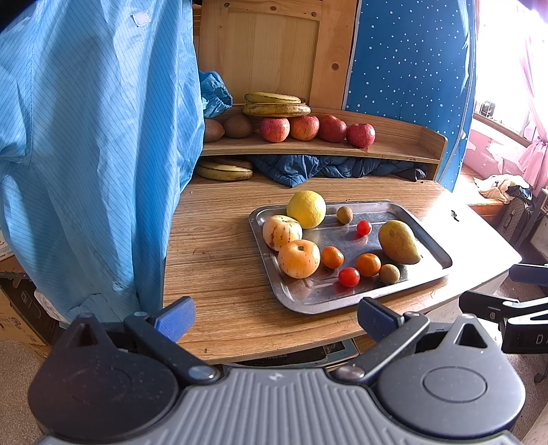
Seen from the wrist camera, is moving the orange persimmon-shaped fruit located at (299, 255) toward the blue dotted cloth located at (411, 67) a move to the right or to the left?
right

In terms of the image's left and right, which way does the blue dotted cloth located at (411, 67) go to reach the round yellow citrus?
left

Does the orange persimmon-shaped fruit located at (299, 255) have a width below 2.9 cm? Reply YES or NO.
NO

Please state whether the round yellow citrus is down or up from the blue dotted cloth located at (411, 67) in the image frame.
down

The blue dotted cloth located at (411, 67) stays put while the orange persimmon-shaped fruit located at (299, 255) is moved to it. Is that move closer to the camera or farther from the camera?
farther

Which direction in the image, down or up, should the orange persimmon-shaped fruit located at (299, 255) be moved toward the blue dotted cloth located at (411, 67)?
up

